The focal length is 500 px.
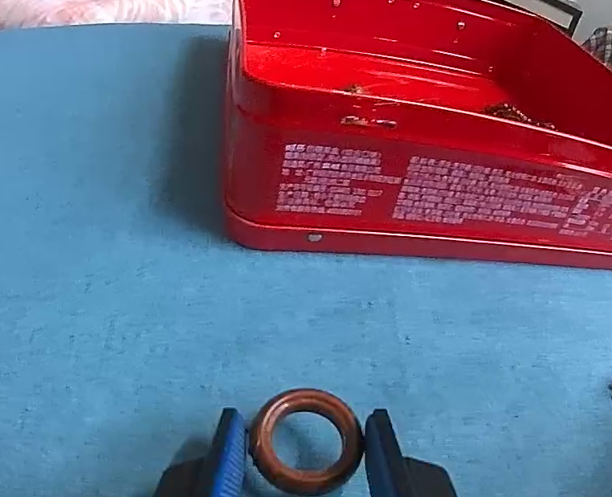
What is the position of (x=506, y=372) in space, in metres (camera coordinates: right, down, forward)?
(0.073, 0.044, 0.164)

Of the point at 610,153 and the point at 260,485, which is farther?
the point at 610,153

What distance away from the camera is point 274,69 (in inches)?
12.69

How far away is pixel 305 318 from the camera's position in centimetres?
16.8

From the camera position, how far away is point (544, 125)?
1.104 feet

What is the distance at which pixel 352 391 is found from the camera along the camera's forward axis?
0.490ft

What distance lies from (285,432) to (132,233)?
0.324ft

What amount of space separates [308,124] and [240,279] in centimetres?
6.0

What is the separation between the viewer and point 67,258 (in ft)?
0.558

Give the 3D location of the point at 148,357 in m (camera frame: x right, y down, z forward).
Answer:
(-0.049, 0.033, 0.146)

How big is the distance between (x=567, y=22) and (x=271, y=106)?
1978mm

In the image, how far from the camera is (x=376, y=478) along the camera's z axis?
9.5cm

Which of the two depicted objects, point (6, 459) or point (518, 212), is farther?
point (518, 212)

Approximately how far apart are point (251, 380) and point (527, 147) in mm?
127

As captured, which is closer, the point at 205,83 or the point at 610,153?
the point at 610,153

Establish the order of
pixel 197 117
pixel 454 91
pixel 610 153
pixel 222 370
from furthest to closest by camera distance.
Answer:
pixel 454 91 → pixel 197 117 → pixel 610 153 → pixel 222 370

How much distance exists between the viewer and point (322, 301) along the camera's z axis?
0.175 meters

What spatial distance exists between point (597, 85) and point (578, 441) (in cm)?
25.6

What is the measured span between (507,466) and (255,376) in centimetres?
8.6

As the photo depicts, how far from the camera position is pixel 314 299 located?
17.5cm

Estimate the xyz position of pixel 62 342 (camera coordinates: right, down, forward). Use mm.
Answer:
(-79, 29, 144)

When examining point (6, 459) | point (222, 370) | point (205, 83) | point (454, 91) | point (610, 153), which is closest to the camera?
point (6, 459)

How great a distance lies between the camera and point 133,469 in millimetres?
118
